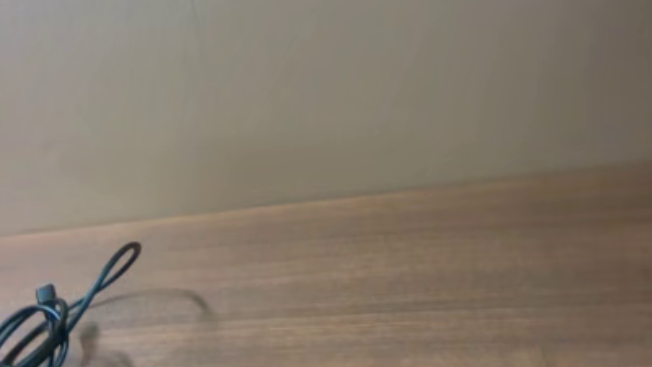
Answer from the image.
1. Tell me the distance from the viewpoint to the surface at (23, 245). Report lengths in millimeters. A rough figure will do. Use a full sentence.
The surface at (23, 245) sits 683mm from the camera.
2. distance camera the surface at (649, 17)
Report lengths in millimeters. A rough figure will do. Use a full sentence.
The camera sees the surface at (649, 17) at a depth of 530mm.
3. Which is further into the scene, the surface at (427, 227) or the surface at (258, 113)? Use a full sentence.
Between the surface at (427, 227) and the surface at (258, 113), the greater distance from the camera belongs to the surface at (258, 113).
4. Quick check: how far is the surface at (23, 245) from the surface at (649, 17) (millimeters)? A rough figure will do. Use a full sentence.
The straight-line distance between the surface at (23, 245) and the surface at (649, 17) is 772mm.
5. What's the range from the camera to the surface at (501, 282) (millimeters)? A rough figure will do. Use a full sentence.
Relative to the camera, the surface at (501, 282) sits at a depth of 427mm.
